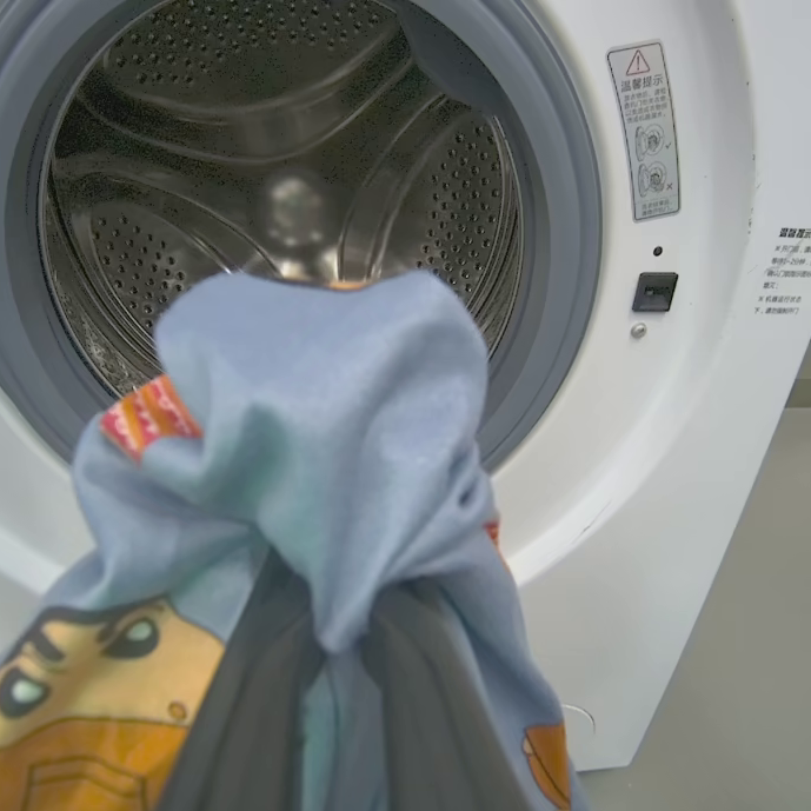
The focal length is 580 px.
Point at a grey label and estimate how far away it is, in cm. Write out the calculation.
Position in the image: (644, 131)
Endpoints: (634, 44), (662, 216)
Apparent span = sqrt((662 - 634)^2 + (216 - 44)^2) = 174 px
Physical span ≈ 8.1 cm
Depth = focal length * physical span / apparent span = 580 * 8.1 / 174 = 27.0 cm
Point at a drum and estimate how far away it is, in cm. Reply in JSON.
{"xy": [278, 177], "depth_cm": 55.4}
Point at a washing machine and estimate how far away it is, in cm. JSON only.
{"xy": [702, 471], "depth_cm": 35.2}
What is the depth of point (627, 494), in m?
0.35
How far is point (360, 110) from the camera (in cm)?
50.9
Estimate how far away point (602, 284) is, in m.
0.31
